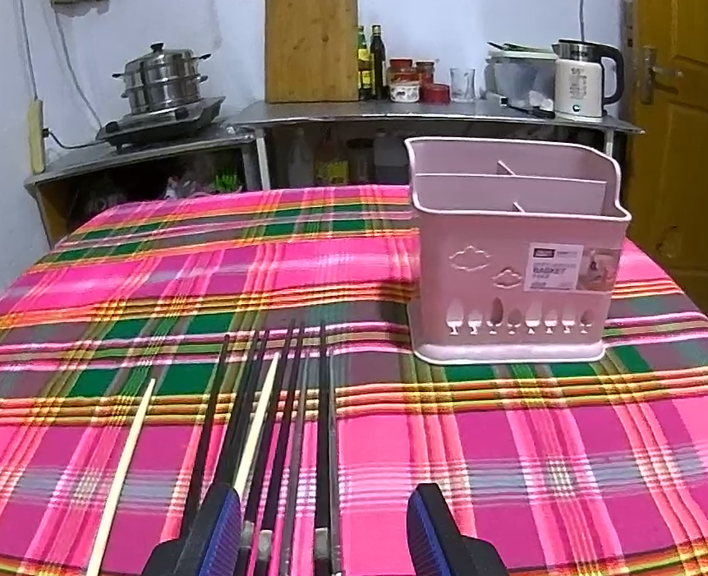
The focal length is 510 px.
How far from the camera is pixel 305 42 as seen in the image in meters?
1.59

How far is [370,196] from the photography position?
0.70 metres

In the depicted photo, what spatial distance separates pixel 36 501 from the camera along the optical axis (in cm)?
24.3

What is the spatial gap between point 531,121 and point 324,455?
1.27 meters

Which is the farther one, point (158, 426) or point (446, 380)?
point (446, 380)

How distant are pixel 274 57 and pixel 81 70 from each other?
75.4 centimetres

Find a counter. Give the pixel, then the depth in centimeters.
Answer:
(405, 113), 134.0 centimeters

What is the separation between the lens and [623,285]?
1.459 feet

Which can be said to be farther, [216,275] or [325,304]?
[216,275]

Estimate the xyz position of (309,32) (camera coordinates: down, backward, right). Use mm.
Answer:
(-882, -1572, -136)

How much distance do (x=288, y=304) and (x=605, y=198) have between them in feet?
0.90

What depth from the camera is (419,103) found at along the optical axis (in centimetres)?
154.1

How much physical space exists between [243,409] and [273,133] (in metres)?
1.35

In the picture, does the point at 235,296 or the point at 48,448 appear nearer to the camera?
the point at 48,448

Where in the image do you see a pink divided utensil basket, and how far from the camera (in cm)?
(516, 255), 31.6 cm

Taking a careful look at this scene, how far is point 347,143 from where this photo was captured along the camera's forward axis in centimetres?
167.4

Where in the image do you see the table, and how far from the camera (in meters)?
(609, 478), 0.249 meters

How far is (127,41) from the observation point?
5.244 feet

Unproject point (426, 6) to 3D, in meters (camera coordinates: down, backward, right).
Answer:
(-0.997, -1.566, 0.263)

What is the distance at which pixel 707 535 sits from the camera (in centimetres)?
20.2
